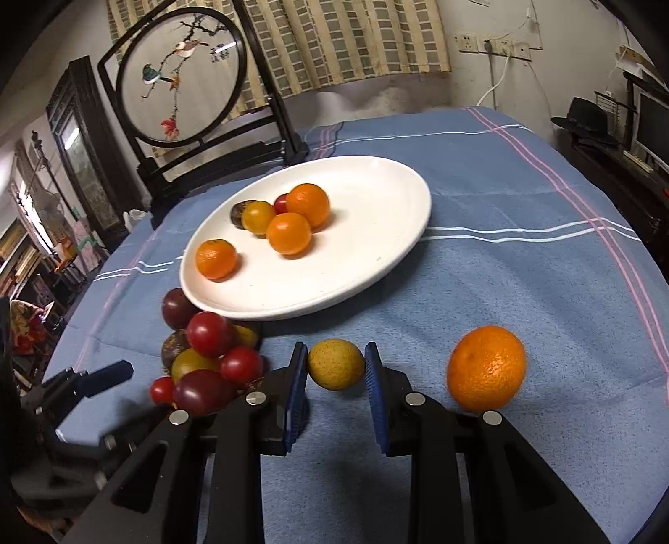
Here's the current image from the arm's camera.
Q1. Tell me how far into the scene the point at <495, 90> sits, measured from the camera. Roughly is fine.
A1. ~28 inches

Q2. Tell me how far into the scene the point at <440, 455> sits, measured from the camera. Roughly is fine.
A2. ~2 inches

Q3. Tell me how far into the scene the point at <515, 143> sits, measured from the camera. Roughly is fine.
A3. ~12 inches

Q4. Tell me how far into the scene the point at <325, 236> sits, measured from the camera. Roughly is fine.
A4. ~10 inches

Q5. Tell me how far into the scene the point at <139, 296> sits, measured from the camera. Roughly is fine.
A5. ~11 inches

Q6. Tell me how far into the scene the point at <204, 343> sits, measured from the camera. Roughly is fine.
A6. ~6 inches

